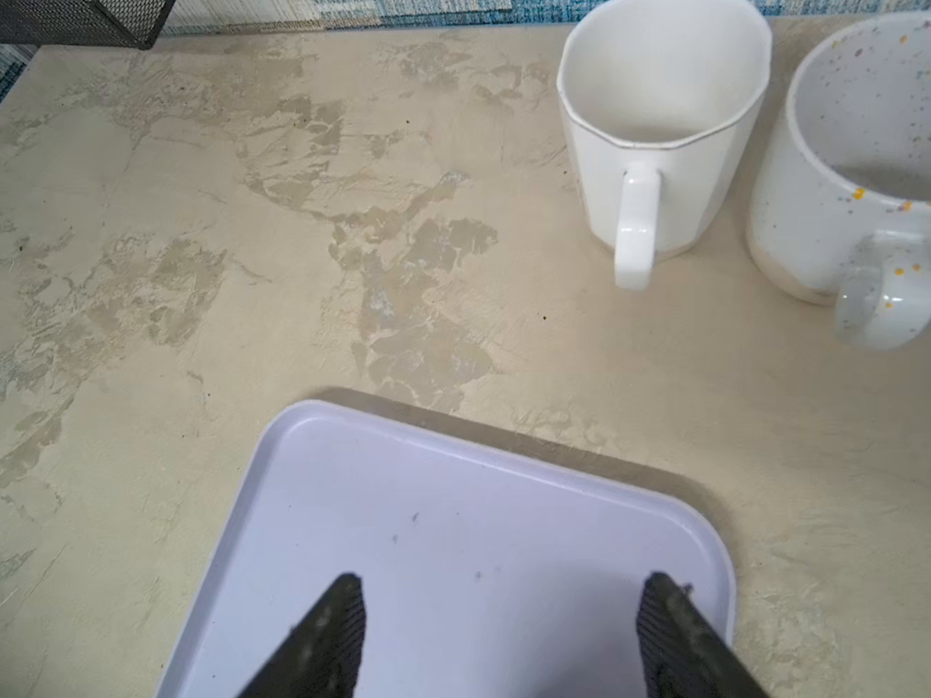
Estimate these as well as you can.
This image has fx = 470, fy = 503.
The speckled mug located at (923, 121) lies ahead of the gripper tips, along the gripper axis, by 17.5 centimeters.
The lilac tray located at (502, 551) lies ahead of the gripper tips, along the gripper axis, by 11.0 centimeters.
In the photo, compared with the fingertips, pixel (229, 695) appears lower.
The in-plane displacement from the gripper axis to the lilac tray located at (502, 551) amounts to 0.3 centimeters right and 11.4 centimeters down.
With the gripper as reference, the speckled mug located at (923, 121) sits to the right.
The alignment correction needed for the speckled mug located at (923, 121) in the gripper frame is 20.0 centimeters right and 7.4 centimeters up.
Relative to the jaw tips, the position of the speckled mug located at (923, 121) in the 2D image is higher.
